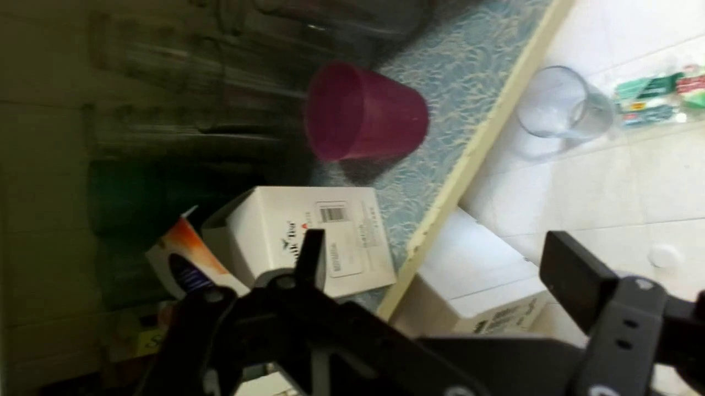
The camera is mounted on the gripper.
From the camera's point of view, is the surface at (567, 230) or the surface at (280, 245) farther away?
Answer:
the surface at (567, 230)
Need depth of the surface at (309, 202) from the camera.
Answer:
around 342 millimetres
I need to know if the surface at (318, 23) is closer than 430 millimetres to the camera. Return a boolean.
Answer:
true
